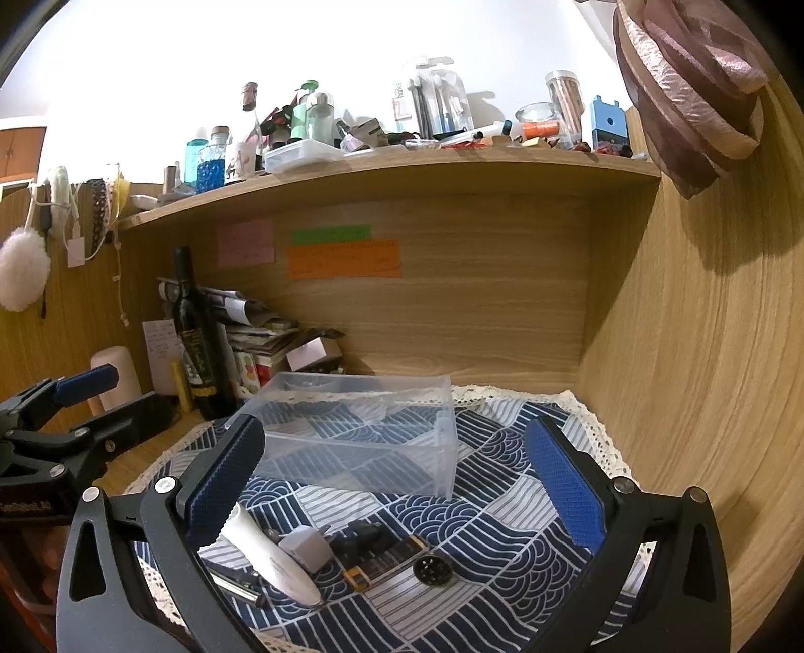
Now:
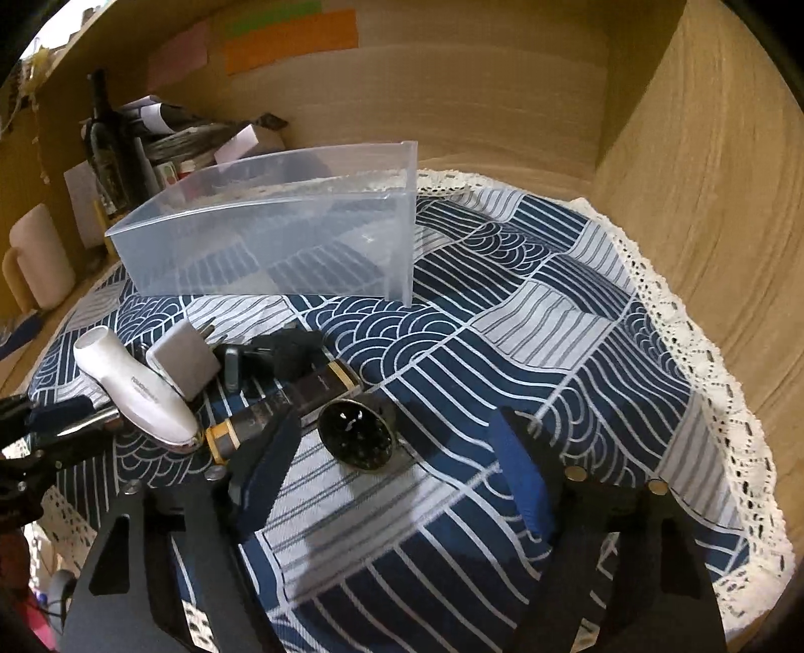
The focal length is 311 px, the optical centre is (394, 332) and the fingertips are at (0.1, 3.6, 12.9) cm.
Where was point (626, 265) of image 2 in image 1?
[594, 446]
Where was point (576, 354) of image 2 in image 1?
[545, 520]
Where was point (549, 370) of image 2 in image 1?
[529, 530]
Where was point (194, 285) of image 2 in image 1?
[296, 475]
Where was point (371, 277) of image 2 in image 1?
[424, 481]
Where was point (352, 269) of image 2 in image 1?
[411, 475]
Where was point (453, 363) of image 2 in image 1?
[476, 532]
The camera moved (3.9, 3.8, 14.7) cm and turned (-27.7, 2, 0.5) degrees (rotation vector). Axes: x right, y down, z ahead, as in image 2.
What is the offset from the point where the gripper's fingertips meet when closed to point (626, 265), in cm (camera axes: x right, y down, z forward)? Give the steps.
Same point in image 1: (594, 446)
Lens distortion: too large to triangulate
Depth by eye ≈ 22.2 cm
Right of the camera ≈ 21.3 cm
Down from the camera ≈ -6.2 cm
From the fingertips = (right, down, depth) − fingertips = (21.3, -6.2, 22.2) − (0.1, 3.6, 12.9) = (21.2, -9.8, 9.3) cm
Is that point where the fingertips would close? no
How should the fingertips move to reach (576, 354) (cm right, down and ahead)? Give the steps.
Same point in image 1: (545, 520)
Lens distortion: too large to triangulate
Depth by eye ≈ 14.2 cm
Right of the camera ≈ 9.5 cm
Down from the camera ≈ 1.1 cm
From the fingertips = (right, down, depth) − fingertips = (9.5, 1.1, 14.2) − (0.1, 3.6, 12.9) = (9.4, -2.5, 1.3) cm
Is that point where the fingertips would close? no
